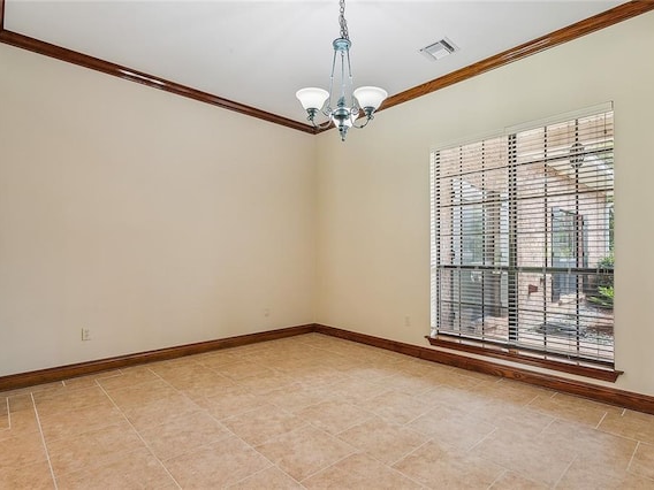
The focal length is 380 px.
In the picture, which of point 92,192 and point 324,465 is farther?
point 92,192

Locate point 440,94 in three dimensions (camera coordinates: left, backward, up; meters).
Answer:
(-1.20, -4.02, 1.59)

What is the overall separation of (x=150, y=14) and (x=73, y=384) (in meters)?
3.11

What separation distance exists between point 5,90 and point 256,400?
3307 mm

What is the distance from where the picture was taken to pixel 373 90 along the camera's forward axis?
2.67 m

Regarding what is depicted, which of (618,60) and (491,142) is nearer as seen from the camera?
(618,60)

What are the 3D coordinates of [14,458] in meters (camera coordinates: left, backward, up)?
(1.76, -2.15, -1.21)

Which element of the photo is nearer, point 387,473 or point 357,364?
point 387,473

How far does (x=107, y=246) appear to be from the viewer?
146 inches

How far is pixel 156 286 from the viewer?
13.2 feet

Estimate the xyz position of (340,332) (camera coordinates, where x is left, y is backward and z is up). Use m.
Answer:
(-0.18, -5.12, -1.19)

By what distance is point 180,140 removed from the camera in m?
4.21

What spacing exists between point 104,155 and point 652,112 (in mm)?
4612

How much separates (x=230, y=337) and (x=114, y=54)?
3170 mm

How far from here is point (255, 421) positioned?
2.62m

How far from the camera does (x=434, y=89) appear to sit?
13.3ft

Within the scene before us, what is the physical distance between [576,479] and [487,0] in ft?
10.1

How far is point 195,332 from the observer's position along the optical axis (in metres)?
4.30

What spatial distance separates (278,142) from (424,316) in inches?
117

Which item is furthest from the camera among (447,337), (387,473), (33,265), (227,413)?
(447,337)

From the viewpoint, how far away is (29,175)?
329 centimetres

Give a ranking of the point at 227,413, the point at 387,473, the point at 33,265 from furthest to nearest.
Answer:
1. the point at 33,265
2. the point at 227,413
3. the point at 387,473

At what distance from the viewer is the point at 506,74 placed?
3525 millimetres
